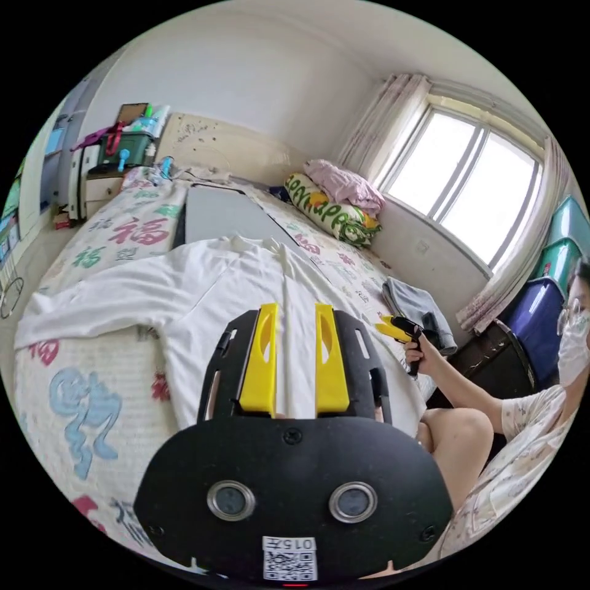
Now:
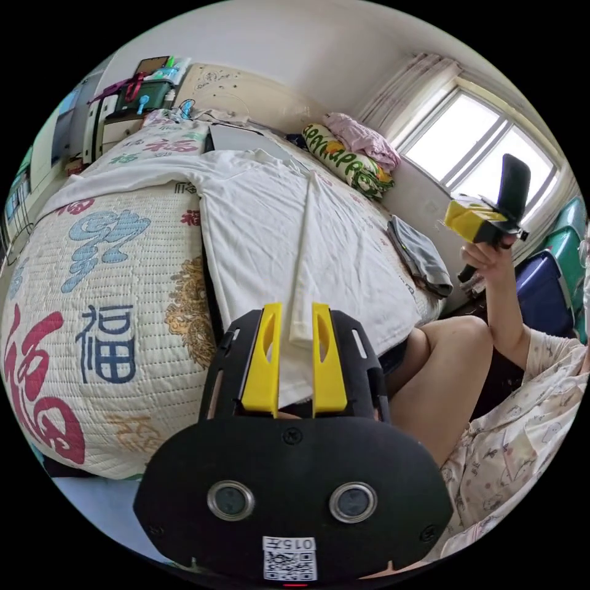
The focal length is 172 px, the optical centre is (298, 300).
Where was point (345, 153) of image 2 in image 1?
[329, 206]
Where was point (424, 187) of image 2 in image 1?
[412, 226]
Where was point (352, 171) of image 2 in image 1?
[338, 224]
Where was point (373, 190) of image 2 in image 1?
[361, 238]
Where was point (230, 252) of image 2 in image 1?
hidden
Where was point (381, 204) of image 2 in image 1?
[371, 251]
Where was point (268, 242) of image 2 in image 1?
hidden
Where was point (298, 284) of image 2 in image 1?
hidden
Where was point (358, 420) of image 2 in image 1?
on the gripper
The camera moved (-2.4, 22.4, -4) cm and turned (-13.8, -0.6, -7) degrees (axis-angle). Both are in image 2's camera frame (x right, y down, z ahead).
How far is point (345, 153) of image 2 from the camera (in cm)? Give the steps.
In image 1: (329, 206)
Lens distortion: too large to triangulate
Depth by eye ≈ 115.0 cm
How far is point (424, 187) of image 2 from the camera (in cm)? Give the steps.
In image 1: (412, 226)
Lens distortion: too large to triangulate
Depth by eye ≈ 116.6 cm
